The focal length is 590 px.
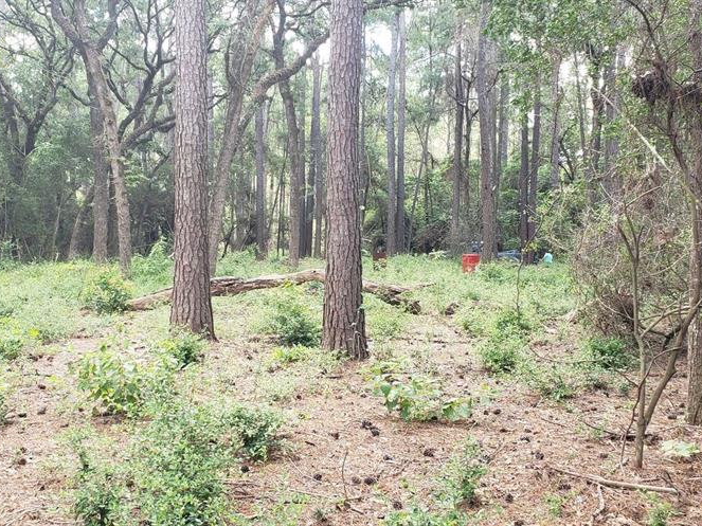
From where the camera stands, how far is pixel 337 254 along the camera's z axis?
247 inches

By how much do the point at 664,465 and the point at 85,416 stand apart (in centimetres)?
395

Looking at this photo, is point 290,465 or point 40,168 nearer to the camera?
point 290,465

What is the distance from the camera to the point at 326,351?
6.19m

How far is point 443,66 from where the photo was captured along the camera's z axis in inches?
1046

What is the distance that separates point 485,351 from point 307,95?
83.3 feet

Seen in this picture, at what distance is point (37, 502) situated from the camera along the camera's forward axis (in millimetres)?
3067

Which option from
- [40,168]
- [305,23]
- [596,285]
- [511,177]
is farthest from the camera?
[511,177]

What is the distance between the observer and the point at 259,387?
4912 mm

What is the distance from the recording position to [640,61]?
14.8 ft

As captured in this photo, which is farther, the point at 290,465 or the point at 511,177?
the point at 511,177

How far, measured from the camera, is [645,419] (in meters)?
3.56

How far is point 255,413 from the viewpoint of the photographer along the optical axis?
389 centimetres

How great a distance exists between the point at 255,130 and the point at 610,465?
23.2 metres

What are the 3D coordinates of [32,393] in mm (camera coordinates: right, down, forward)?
(-2847, 1165, 5003)

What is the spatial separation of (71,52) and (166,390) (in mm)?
16054

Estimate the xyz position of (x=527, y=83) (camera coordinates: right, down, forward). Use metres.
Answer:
(1.97, -2.03, 6.87)

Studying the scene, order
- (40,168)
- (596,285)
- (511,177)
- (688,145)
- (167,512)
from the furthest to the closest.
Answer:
(511,177) > (40,168) > (596,285) > (688,145) > (167,512)

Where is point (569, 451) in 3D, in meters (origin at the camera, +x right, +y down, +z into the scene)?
(1.43, 1.24, 4.04)

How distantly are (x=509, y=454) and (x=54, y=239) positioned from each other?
20643 mm

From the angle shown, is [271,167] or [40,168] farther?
[271,167]

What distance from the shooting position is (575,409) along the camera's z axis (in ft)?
16.4

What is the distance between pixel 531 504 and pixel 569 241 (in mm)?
4098
